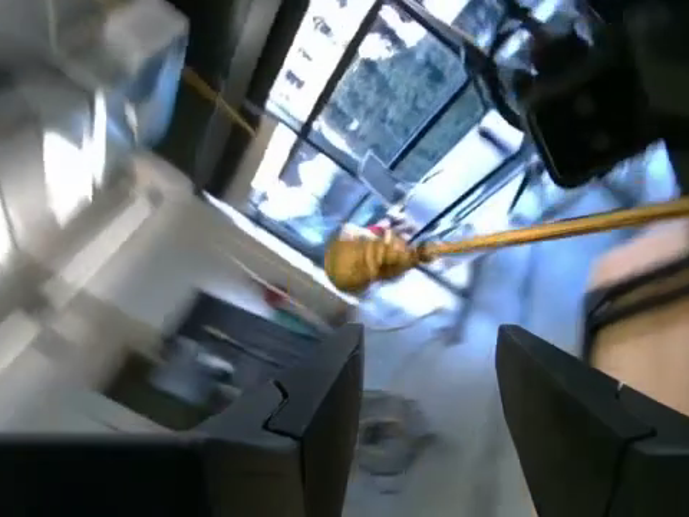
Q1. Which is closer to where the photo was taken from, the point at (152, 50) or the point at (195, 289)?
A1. the point at (152, 50)

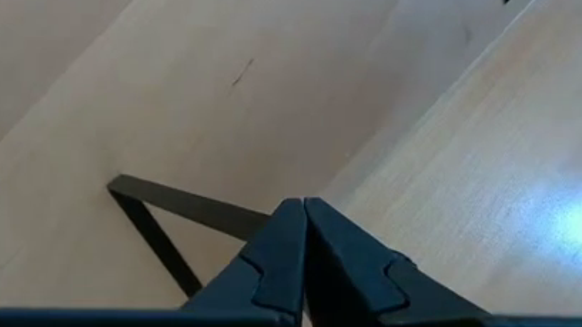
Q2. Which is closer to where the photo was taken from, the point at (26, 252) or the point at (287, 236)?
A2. the point at (287, 236)

